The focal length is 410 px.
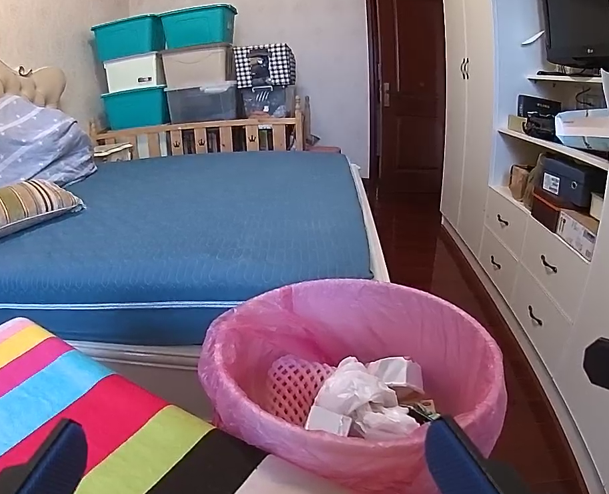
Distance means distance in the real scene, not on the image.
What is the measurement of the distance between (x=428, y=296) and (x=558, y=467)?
1.070 metres

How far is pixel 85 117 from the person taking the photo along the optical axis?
293.6 cm

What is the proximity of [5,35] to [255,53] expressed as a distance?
183.7cm

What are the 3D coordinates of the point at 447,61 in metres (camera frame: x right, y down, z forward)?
(1.004, -1.304, 2.537)

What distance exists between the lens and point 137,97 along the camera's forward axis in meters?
3.082

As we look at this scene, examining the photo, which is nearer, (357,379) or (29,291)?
(357,379)

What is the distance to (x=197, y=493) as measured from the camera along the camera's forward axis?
0.207 metres

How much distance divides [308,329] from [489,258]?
179.5 centimetres

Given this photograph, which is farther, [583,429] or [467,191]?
[467,191]

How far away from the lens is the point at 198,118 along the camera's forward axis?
3.135m

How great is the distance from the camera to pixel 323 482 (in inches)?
8.67

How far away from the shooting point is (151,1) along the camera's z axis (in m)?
3.561

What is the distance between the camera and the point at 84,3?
109.74 inches

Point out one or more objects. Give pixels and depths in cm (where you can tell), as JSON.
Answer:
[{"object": "pink foam net", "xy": [292, 386]}, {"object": "blue cover", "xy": [152, 229], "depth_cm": 103.6}, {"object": "pink bag liner", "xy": [352, 456], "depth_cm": 21.6}]

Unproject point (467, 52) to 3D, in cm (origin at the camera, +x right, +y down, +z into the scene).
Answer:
(98.0, -117.8, 212.2)

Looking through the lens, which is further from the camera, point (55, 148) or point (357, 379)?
point (55, 148)

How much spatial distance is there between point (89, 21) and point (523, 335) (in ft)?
12.778

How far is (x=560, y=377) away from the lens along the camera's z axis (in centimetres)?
114.5
